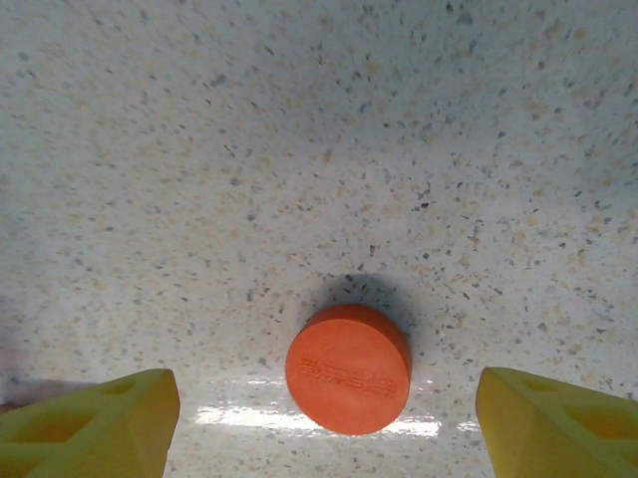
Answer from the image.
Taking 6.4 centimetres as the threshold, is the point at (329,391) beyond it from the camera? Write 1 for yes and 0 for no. 1
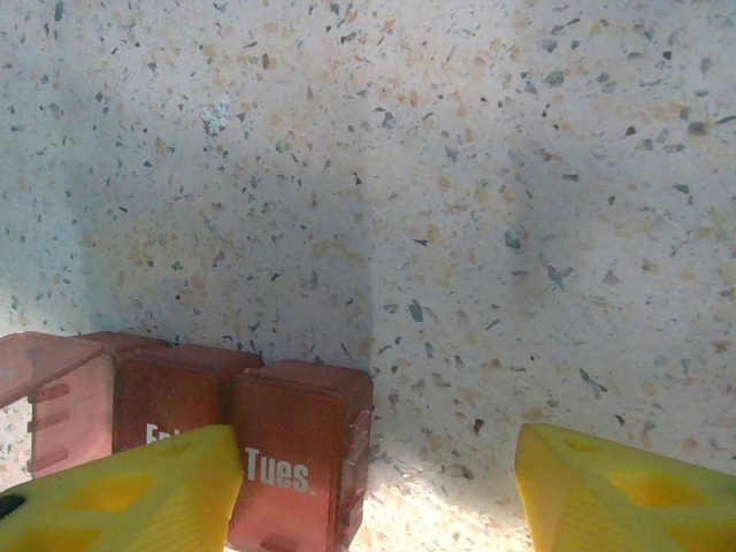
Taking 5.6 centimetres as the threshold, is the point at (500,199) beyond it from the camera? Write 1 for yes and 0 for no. 1
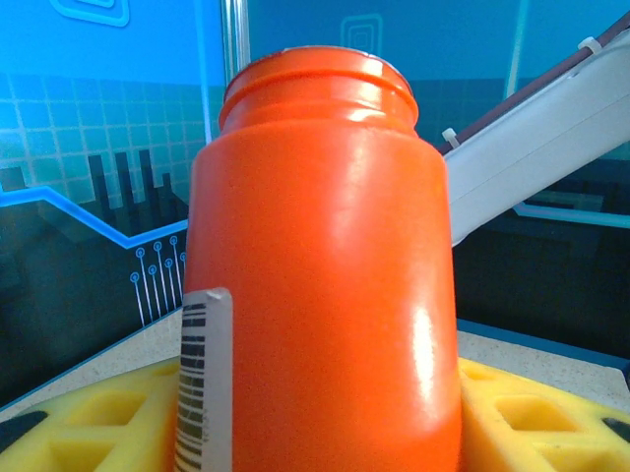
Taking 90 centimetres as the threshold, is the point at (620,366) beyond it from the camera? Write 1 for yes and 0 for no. 0
